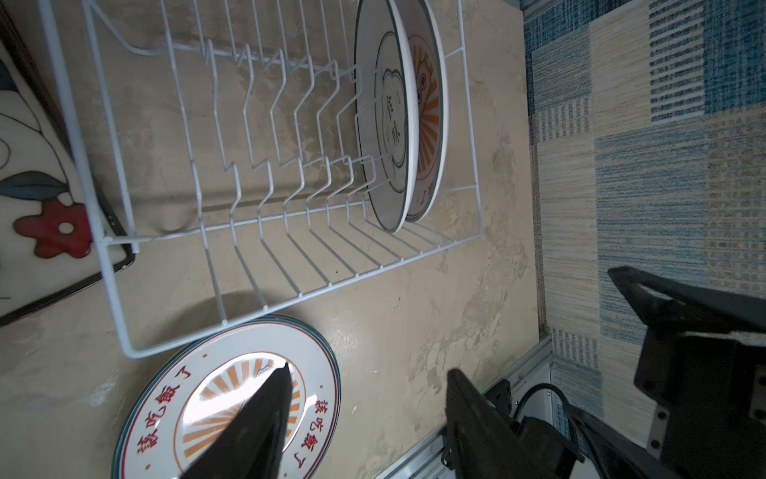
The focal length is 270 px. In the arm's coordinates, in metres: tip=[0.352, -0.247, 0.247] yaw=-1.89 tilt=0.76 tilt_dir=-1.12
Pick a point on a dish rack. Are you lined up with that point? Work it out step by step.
Dish rack: at (344, 215)
Where the gripper would land if it went straight down: (249, 290)
Error right in the image ≈ 0.111 m
Error up in the image ≈ 0.080 m
Image right, in the arm's axes = (cos(yaw), sin(yaw)) = (cos(-1.89), sin(-1.89)) = (-0.314, -0.949)
Image up, in the arm's axes = (-sin(yaw), cos(yaw)) = (0.949, -0.314)
Move = error right × image right + error up × image up = 0.111 × (-0.314, -0.949) + 0.080 × (0.949, -0.314) = (0.041, -0.130) m
New position = tip + move = (0.352, -0.247) + (0.041, -0.130) = (0.393, -0.377) m
Distance to move = √(0.041² + (-0.130)²) = 0.136 m
Lined up (within 0.02 m)? 0.136 ≥ 0.02, so no
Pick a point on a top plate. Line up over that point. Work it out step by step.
Top plate: at (427, 48)
Where the gripper would land if it went straight down: (249, 290)
Error right in the image ≈ 0.082 m
Error up in the image ≈ 0.173 m
Image right, in the arm's axes = (cos(yaw), sin(yaw)) = (cos(-1.89), sin(-1.89)) = (-0.314, -0.949)
Image up, in the arm's axes = (-sin(yaw), cos(yaw)) = (0.949, -0.314)
Move = error right × image right + error up × image up = 0.082 × (-0.314, -0.949) + 0.173 × (0.949, -0.314) = (0.138, -0.132) m
New position = tip + move = (0.352, -0.247) + (0.138, -0.132) = (0.490, -0.379) m
Distance to move = √(0.138² + (-0.132)²) = 0.191 m
Lined up before the move (within 0.02 m)? 0.191 ≥ 0.02, so no
